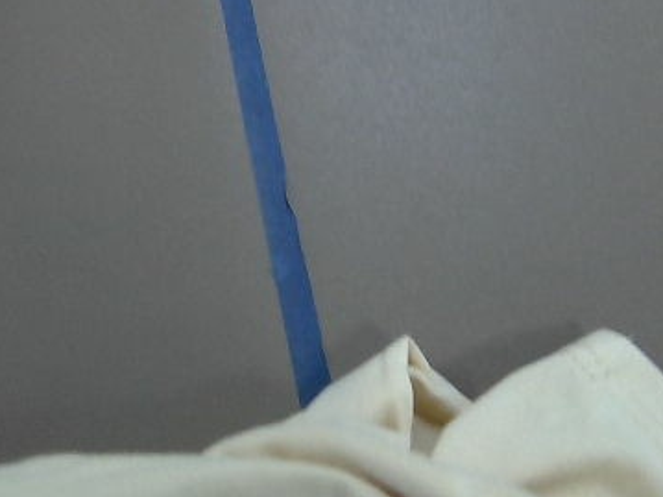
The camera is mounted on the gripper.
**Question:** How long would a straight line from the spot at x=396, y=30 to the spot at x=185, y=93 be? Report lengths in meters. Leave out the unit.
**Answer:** 0.070

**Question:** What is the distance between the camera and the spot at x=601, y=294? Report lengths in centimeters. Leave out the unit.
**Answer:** 25.2

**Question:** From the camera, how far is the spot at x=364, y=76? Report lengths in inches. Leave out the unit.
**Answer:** 10.4

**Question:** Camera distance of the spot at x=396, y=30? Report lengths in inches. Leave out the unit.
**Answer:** 10.7

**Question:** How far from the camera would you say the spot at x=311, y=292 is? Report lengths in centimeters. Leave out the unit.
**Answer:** 24.3

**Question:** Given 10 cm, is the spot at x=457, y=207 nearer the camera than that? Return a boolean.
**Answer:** False

